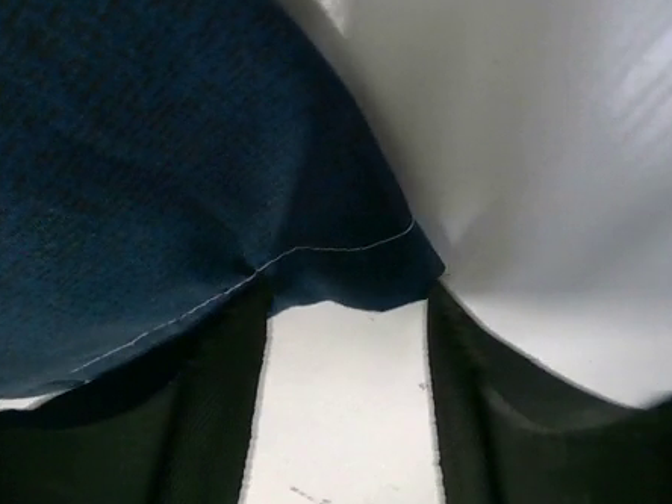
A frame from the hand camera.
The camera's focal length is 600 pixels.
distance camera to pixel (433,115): 117 millimetres.
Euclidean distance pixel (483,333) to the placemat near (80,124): 93 millimetres.
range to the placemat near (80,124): 128 millimetres.
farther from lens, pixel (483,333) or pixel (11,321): Pixel (11,321).
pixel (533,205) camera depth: 125 millimetres.
